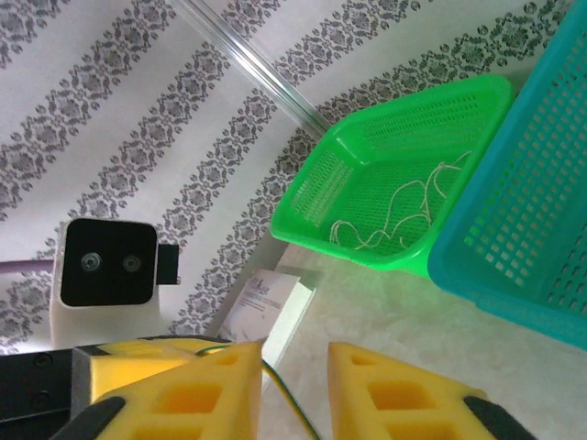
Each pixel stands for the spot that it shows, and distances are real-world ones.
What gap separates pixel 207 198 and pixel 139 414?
2.317ft

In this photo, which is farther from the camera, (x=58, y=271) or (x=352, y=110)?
(x=352, y=110)

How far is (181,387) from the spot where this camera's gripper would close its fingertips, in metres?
0.032

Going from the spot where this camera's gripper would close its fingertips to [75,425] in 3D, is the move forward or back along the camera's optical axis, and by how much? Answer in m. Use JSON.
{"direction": "back", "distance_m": 0.037}

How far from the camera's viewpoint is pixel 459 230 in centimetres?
31.2

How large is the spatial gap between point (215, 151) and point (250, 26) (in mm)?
253

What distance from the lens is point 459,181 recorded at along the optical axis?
351 millimetres

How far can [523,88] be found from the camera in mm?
340

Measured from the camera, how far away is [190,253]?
0.729 m

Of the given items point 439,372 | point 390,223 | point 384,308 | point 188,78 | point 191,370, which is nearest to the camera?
point 191,370

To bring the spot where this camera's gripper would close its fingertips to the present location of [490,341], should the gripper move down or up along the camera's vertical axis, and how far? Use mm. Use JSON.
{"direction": "down", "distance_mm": 76}

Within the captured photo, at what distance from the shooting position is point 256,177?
797 mm

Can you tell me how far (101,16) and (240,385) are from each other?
2.529ft

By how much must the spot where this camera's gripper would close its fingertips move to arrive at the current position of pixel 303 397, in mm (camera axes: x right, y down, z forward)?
(12, 197, 387)

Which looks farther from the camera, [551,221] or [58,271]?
[551,221]

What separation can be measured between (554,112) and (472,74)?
0.238 meters

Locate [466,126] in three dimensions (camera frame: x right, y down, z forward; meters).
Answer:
(0.230, -0.129, 0.478)

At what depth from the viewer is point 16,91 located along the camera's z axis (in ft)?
1.901

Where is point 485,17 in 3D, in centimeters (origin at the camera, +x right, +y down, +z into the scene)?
(24.9, -26.7, 46.2)

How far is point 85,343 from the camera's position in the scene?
168 mm

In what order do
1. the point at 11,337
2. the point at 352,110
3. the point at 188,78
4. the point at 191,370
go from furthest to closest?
1. the point at 352,110
2. the point at 188,78
3. the point at 11,337
4. the point at 191,370

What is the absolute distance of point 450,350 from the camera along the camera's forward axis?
0.364 m

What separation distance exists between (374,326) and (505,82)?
0.317m

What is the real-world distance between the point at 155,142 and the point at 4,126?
0.231 meters

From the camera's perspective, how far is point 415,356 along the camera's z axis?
39.0 cm

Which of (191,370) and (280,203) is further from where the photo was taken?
(280,203)

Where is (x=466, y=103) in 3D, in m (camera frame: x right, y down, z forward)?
(0.217, -0.152, 0.449)
